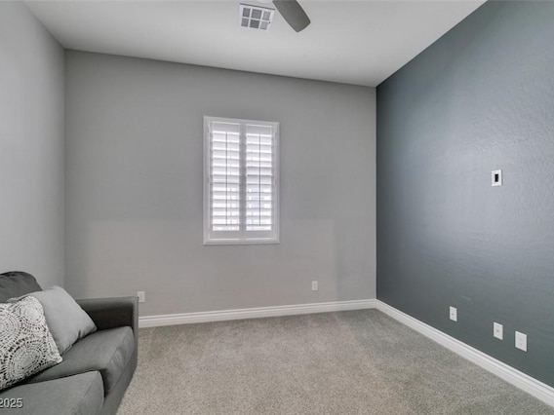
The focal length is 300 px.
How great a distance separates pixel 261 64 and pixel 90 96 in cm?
187

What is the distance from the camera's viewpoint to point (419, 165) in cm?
315

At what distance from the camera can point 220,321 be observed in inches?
133

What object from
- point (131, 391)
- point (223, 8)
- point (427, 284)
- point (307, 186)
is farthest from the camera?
point (307, 186)

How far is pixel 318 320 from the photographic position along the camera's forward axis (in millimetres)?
3415

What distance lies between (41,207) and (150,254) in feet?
3.51

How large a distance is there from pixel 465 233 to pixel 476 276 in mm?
370

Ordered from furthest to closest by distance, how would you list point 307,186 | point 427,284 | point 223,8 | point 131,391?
point 307,186 > point 427,284 > point 223,8 > point 131,391

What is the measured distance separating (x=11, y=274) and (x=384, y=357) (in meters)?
2.81

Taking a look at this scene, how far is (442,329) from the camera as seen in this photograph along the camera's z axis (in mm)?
2817

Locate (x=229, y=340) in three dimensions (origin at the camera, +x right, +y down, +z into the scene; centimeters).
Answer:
(-46, 130, 289)

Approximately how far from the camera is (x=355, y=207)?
3882 millimetres

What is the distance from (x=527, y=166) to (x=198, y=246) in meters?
3.07

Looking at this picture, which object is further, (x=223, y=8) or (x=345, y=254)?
(x=345, y=254)

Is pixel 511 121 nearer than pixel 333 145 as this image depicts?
Yes

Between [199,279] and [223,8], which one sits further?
[199,279]

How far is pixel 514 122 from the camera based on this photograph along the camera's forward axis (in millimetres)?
2169

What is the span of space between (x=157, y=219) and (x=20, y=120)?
143 centimetres

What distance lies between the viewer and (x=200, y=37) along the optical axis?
2852mm

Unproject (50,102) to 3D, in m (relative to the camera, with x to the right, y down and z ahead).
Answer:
(-2.14, -0.99, 2.82)

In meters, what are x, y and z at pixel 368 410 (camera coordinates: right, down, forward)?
(0.57, 1.28, 1.85)

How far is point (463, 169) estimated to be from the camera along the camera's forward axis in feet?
8.55

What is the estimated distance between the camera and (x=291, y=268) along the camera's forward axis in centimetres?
366
